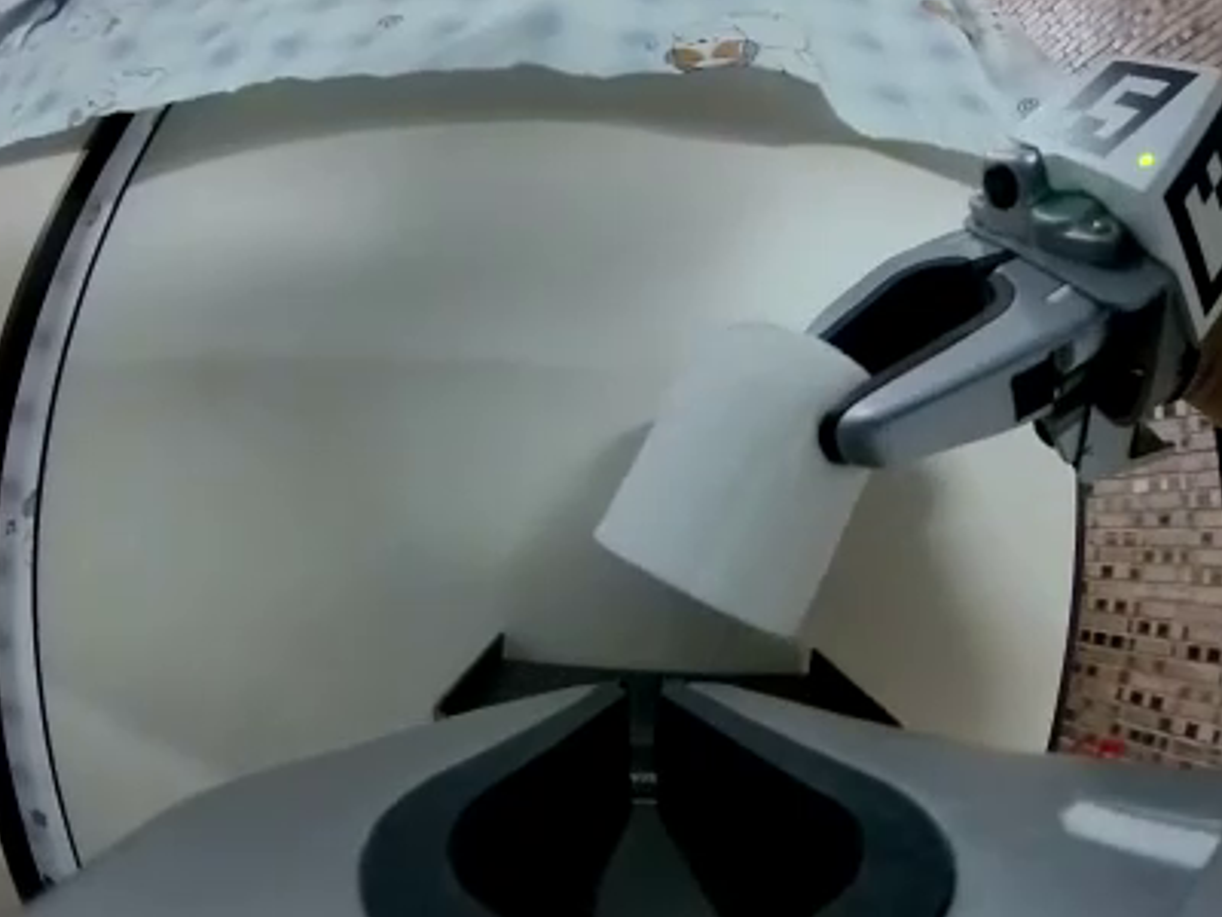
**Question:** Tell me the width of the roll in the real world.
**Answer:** 0.079 m

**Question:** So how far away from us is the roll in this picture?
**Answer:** 0.151 m

